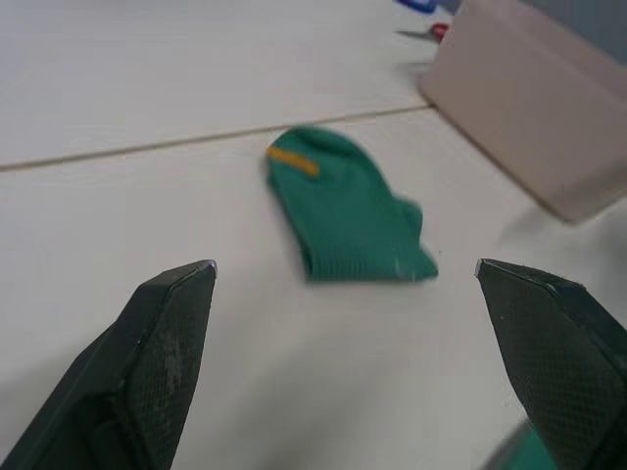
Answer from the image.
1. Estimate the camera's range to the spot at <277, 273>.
0.198m
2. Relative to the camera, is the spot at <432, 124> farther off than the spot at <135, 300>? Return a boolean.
True
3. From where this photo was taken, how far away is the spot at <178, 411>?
0.073m
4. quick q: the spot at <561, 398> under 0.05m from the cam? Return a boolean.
False
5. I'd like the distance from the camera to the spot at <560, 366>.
0.068m
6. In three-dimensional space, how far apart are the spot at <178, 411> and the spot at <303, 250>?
0.145m
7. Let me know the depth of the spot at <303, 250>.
0.215m
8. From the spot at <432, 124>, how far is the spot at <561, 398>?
0.369m
